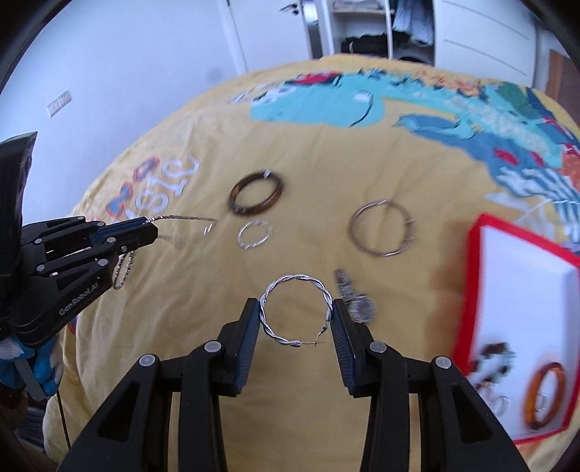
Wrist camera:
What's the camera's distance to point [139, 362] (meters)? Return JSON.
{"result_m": 0.060}
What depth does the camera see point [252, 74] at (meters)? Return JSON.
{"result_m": 0.848}
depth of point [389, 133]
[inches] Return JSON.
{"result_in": 12.5}
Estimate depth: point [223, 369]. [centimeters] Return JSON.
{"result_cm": 7.0}
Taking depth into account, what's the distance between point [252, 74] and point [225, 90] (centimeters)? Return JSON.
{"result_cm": 26.2}
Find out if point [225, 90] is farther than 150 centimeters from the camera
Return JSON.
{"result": false}
